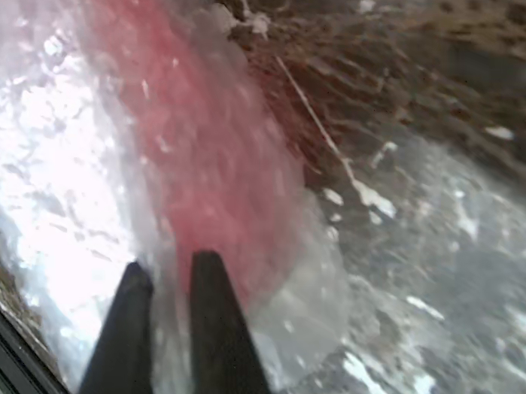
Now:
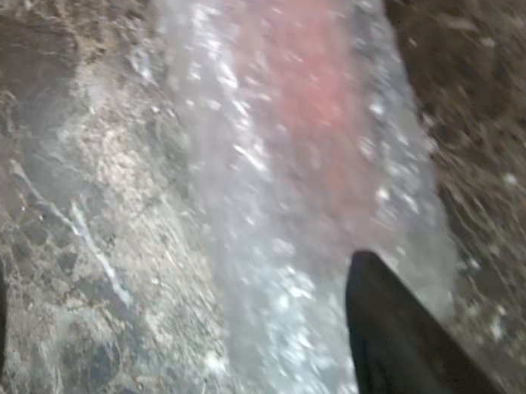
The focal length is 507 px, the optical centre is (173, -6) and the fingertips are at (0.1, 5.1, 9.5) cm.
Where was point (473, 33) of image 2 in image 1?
out of view
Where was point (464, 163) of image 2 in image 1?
[306, 20]
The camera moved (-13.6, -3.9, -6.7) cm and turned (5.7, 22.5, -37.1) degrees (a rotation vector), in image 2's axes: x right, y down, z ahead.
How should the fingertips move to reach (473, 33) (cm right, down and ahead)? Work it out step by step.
In image 1: out of view, so can't triangulate
Depth by eye: about 19.5 cm
Right of the camera = (x - centre x) * depth / focal length = (473 - 173) * 19.5 / 507 = 11.5 cm
Down from the camera = (y - centre y) * depth / focal length = (33 - (-6)) * 19.5 / 507 = 1.5 cm
Offset = (right, down, depth) - fingertips = (11.5, 1.5, 19.5) - (0.1, 5.1, 9.5) = (11.4, -3.6, 10.0) cm
Between the fingers? no
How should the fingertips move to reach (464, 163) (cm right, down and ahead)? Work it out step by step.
In image 1: (306, 20)
Lens distortion: small
Corrected for the turn = (306, 20) rotated by (-5.7, -22.5, 37.1) degrees = (59, 80)
Parallax in x = 59 - 464 = -405 px
Pixels from centre = 59 - 173 = -114 px
Depth = (focal length * move right - pixels from centre * move ahead) / parallax = (507 * (-13.6) - (-114) * (-6.7)) / (-405) = (-6895.2 - 763.8) / (-405) = -7659 / (-405) = 18.9 cm
Right of the camera: about 10.9 cm
Down from the camera: about 5.9 cm
Offset = (right, down, depth) - fingertips = (10.9, 5.9, 18.9) - (0.1, 5.1, 9.5) = (10.8, 0.8, 9.4) cm
Between the fingers? no
